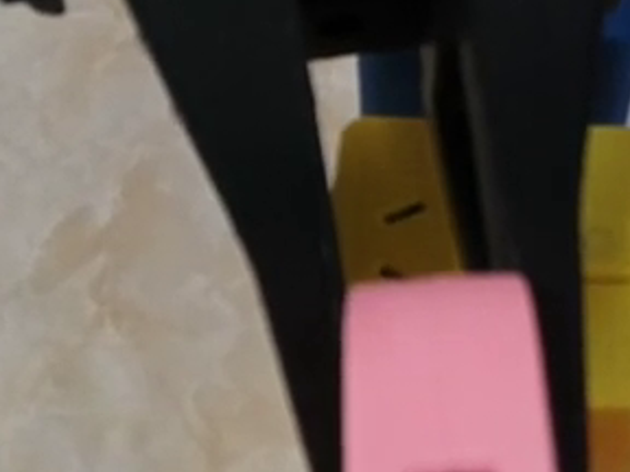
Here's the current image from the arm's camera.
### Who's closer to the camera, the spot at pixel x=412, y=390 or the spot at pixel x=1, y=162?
spot at pixel x=412, y=390

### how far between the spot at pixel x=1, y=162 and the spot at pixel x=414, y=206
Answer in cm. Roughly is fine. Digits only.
16

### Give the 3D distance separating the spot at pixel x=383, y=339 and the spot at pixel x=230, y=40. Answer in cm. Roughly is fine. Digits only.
3

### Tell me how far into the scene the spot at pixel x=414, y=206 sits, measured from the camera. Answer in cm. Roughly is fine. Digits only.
19

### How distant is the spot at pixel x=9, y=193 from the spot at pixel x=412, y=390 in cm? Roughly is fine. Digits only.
24

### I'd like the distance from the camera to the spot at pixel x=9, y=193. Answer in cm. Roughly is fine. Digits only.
31

